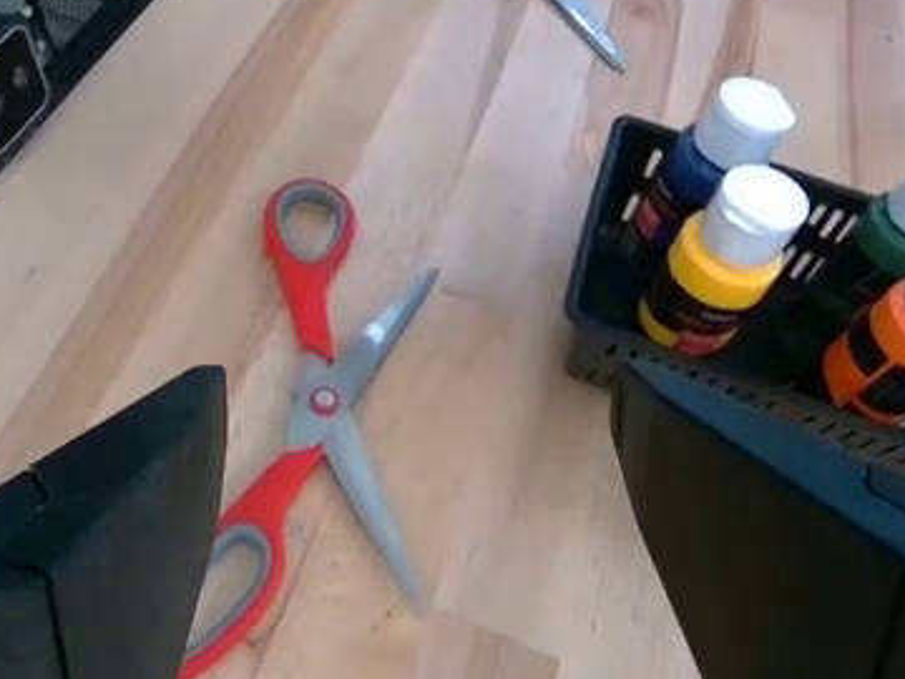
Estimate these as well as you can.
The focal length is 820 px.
Find the true width of the yellow paint bottle @ (715, 277). In centimeters, please. Leave out the unit.
3

Please estimate the real-world length of the yellow paint bottle @ (715, 277), taking its longest visible dimension. In centimeters, please. Leave out the unit.
7

i need the depth for the red scissors
In centimeters, please. Leave out the unit.
29

